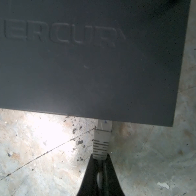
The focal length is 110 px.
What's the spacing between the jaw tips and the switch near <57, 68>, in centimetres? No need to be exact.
8 cm.
